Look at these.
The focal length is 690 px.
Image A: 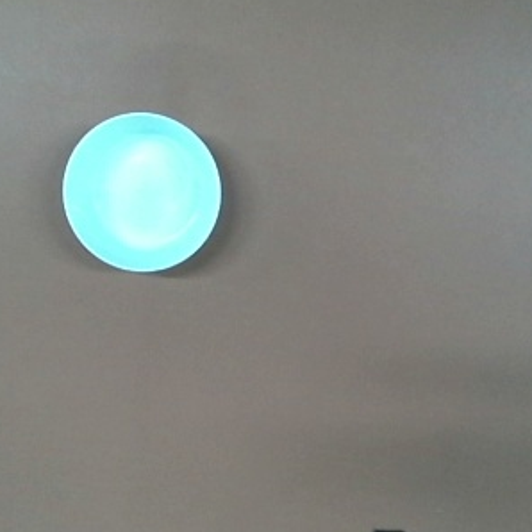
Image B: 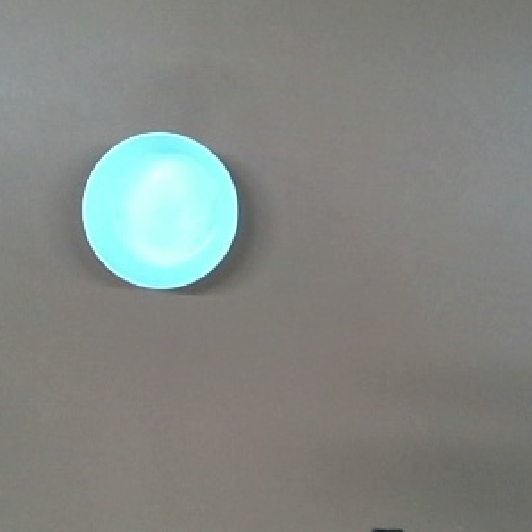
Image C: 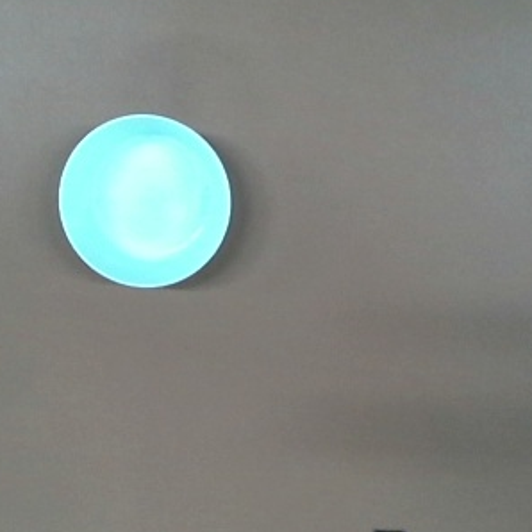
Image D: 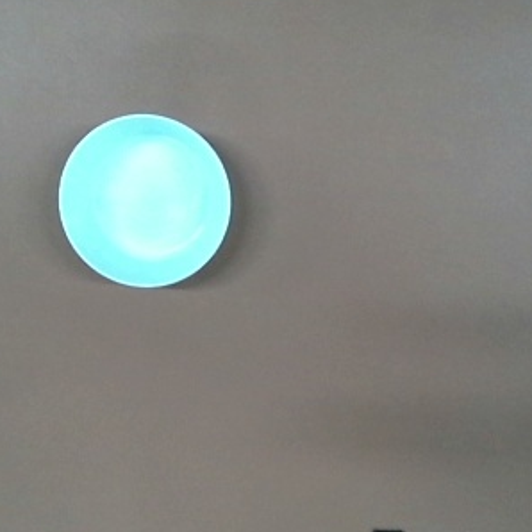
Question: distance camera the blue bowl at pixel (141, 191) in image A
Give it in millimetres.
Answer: 560

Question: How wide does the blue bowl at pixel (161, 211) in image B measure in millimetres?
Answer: 124

